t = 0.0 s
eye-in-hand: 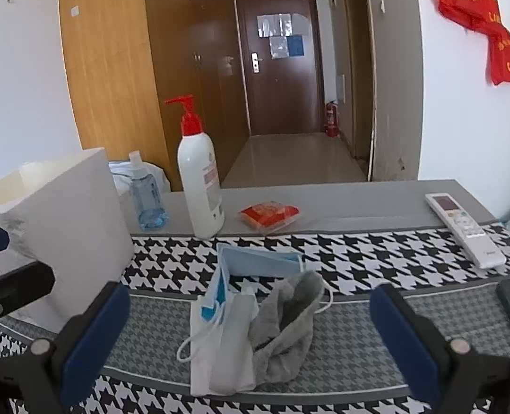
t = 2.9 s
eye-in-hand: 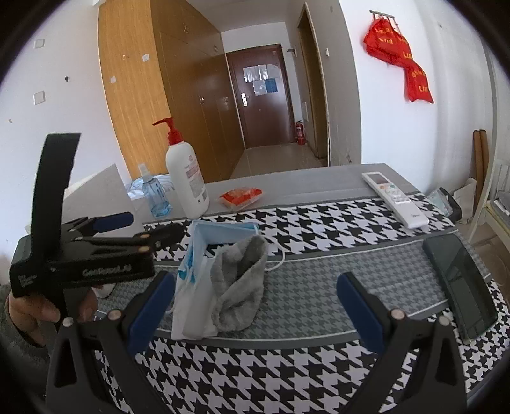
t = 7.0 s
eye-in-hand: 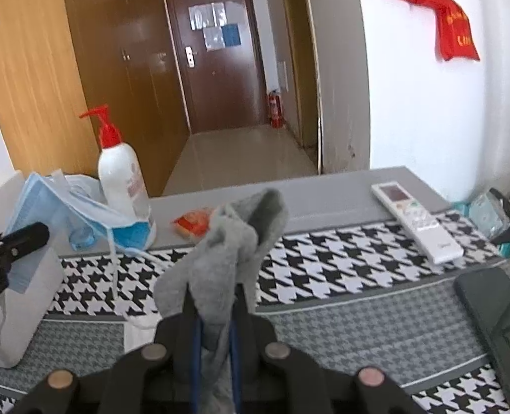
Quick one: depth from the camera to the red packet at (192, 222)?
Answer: 410 mm
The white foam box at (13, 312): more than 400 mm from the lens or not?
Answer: no
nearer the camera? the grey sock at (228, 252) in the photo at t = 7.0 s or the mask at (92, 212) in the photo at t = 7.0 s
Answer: the grey sock
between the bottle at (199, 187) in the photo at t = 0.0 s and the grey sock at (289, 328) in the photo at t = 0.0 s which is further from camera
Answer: the bottle
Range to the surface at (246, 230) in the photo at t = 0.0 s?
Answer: 424 mm
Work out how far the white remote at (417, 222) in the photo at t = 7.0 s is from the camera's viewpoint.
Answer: 354 mm
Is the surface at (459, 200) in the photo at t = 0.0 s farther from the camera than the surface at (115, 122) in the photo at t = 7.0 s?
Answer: no
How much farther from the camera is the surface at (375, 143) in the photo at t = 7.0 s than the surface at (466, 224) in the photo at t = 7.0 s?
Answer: 932 mm
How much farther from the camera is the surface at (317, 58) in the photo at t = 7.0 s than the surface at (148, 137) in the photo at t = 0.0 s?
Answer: 376 mm
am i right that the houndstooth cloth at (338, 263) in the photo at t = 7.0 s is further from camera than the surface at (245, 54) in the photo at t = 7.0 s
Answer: no
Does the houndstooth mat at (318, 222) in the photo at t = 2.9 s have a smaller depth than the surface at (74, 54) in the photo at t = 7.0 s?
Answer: yes
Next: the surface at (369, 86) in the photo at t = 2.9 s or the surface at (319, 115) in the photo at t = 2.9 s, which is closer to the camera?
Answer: the surface at (369, 86) in the photo at t = 2.9 s
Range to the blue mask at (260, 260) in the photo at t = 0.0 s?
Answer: 310 mm
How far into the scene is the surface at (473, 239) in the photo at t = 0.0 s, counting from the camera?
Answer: 299 mm
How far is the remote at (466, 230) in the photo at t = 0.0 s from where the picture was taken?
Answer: 317 mm
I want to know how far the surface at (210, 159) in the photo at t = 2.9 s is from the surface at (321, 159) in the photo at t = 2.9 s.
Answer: 1561 mm
